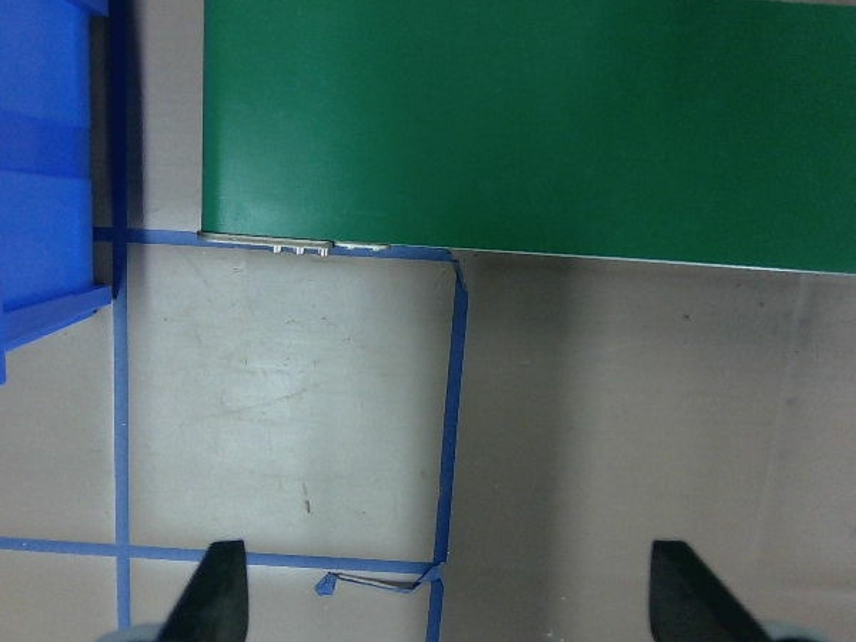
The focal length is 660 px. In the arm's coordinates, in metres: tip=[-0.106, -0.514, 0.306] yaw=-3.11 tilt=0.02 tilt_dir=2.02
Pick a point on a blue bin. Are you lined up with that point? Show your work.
Blue bin: pixel (23, 20)
Spot straight below the gripper: (420, 340)
Offset right in the picture ~ -0.212 m
Offset up in the picture ~ 0.193 m
Picture right, in the arm's axes = (cos(yaw), sin(yaw)) = (cos(-3.11), sin(-3.11)) = (-1.000, -0.032)
Picture up, in the arm's axes = (-sin(yaw), cos(yaw)) = (0.032, -1.000)
Move = offset right * picture right + offset up * picture up = -0.212 * (-1.000, -0.032) + 0.193 * (0.032, -1.000) = (0.218, -0.186) m
Goal = tip + move = (-0.106, -0.514) + (0.218, -0.186) = (0.112, -0.700) m
Distance to move = sqrt(0.218**2 + (-0.186)**2) = 0.287 m
Lined up (within 0.02 m)? 0.287 >= 0.02, so no
